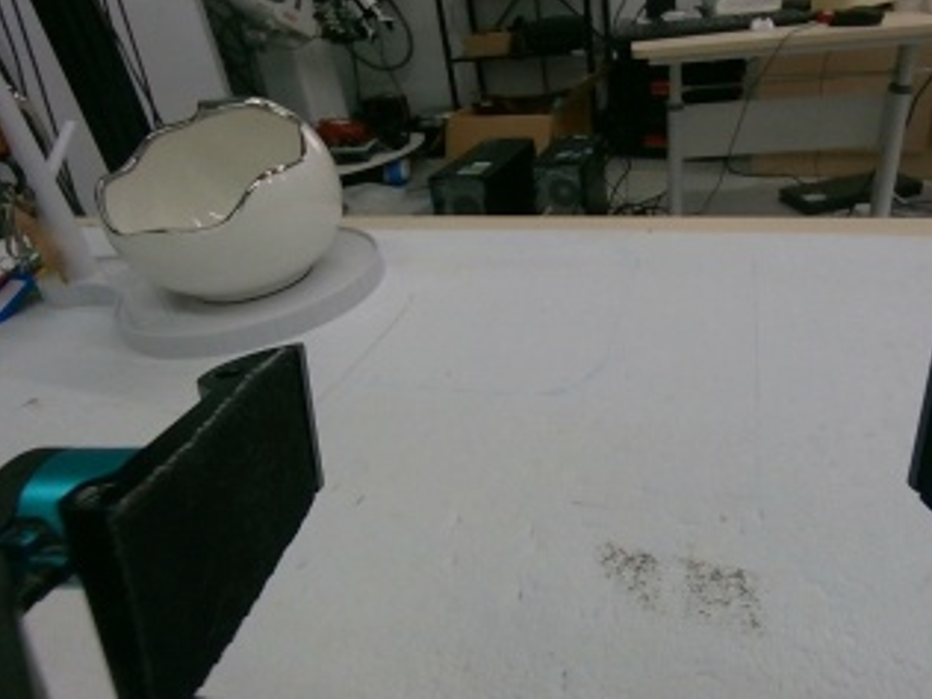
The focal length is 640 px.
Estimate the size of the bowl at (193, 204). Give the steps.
True size ≈ 12.9 cm
Edges: (127, 264), (326, 147)
Size in pixels = √((326 − 127)² + (264 − 147)²) = 231 px
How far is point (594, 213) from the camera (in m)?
1.885
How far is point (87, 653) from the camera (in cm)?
20.3
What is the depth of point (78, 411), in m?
0.327
